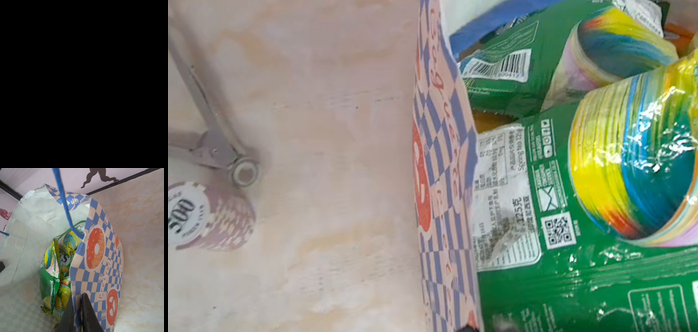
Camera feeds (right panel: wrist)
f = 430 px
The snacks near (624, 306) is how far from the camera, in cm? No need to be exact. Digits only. 18
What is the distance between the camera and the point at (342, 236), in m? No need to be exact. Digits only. 0.36
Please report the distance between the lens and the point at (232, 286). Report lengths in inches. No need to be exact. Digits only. 14
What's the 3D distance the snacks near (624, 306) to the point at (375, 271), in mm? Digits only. 213
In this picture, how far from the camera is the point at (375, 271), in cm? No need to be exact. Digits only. 35
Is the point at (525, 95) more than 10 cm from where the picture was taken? Yep
